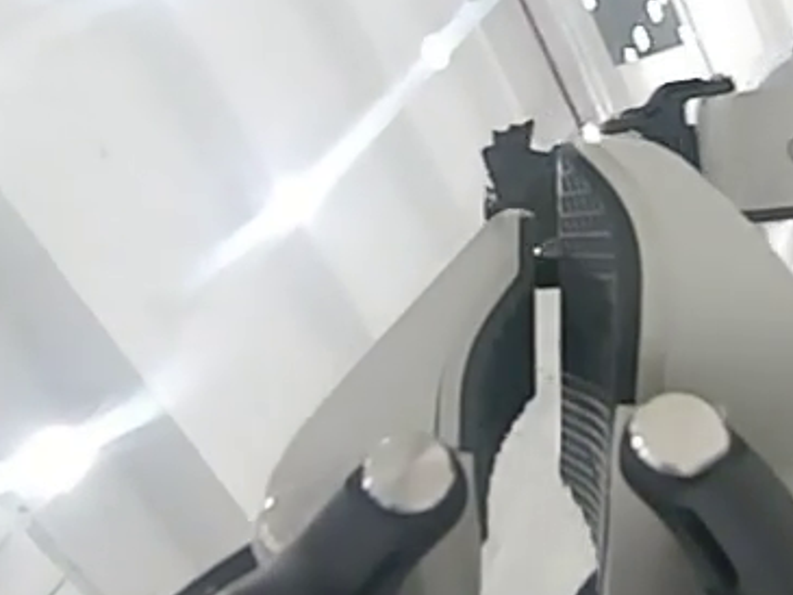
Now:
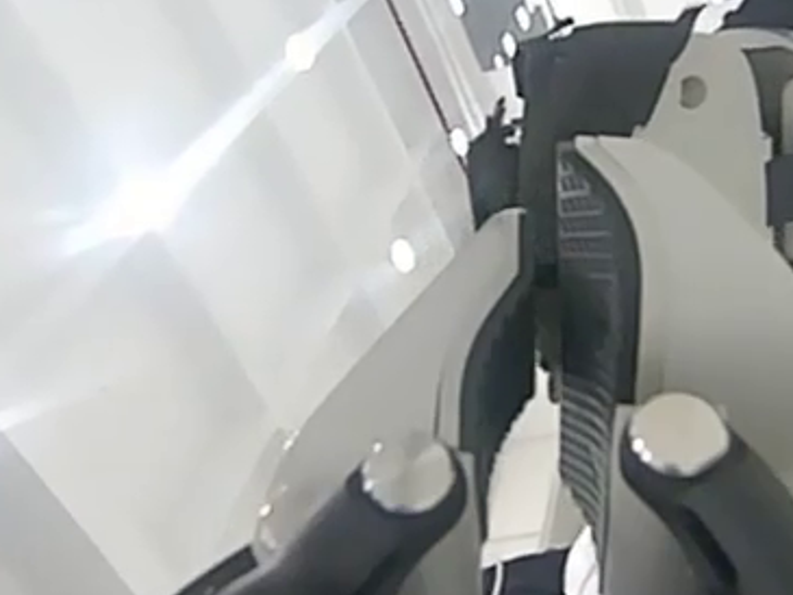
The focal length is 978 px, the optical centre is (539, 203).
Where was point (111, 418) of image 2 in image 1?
[264, 403]
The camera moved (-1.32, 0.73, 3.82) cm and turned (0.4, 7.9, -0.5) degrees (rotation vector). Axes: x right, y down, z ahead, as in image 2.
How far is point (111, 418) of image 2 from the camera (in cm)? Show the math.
In image 1: (264, 403)
Lens distortion: small
Without the rotation = (264, 403) rotated by (-0.4, -7.9, 0.5) degrees = (109, 417)
Disparity in x = 109 - 111 = -2 px, too small to triangulate
Estimated depth ≈ 511.8 cm
